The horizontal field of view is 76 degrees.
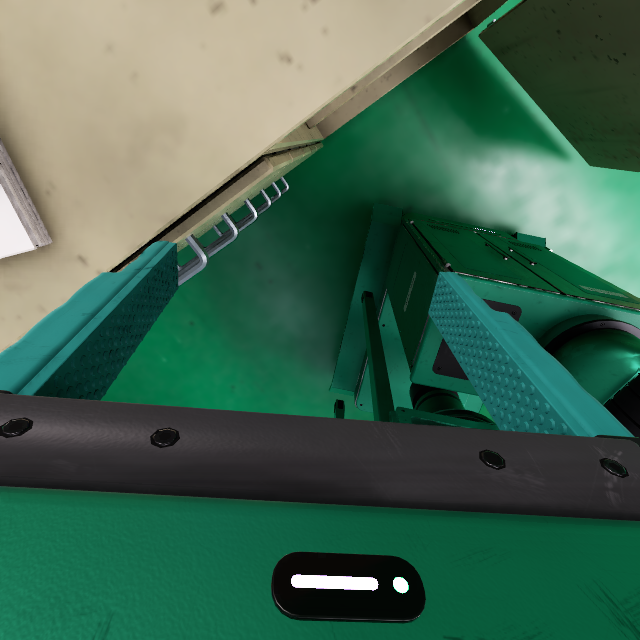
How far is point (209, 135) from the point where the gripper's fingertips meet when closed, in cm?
21.3

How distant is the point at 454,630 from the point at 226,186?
0.392m

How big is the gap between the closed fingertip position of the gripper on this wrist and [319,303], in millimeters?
1297

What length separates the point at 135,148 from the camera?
355 mm

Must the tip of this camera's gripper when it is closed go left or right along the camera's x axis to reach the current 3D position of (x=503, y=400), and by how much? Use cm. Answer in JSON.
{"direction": "right", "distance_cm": 6.7}

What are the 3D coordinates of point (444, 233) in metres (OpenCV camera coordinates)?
(0.296, -0.205, 0.977)

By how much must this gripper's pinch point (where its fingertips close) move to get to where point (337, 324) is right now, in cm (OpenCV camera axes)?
(7.1, 3.7, 132.7)

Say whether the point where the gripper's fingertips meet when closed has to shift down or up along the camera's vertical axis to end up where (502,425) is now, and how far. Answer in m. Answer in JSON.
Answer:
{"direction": "down", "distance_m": 0.055}

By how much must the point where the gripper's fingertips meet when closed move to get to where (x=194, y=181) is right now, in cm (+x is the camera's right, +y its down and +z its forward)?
(-10.5, -10.2, 15.6)

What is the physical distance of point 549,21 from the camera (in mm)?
793

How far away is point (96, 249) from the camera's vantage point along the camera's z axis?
1.293 feet

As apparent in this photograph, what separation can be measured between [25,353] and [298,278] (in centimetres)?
137.5

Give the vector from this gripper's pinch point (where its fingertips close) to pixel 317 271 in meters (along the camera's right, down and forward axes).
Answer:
(-0.003, -0.151, 1.247)

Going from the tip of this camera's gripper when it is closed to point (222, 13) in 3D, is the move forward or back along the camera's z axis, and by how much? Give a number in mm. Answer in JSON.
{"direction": "forward", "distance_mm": 104}

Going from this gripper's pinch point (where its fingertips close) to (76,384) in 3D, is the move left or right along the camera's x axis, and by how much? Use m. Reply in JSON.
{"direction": "left", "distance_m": 0.060}

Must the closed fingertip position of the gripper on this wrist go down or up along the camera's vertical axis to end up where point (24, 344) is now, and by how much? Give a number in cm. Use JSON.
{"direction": "down", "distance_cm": 2.7}

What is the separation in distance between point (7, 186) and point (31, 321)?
143 mm

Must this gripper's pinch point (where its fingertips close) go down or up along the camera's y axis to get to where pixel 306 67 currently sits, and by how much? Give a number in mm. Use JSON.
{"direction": "up", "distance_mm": 178}

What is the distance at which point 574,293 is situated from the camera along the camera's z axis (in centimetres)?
67.4

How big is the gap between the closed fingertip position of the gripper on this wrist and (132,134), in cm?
25.1
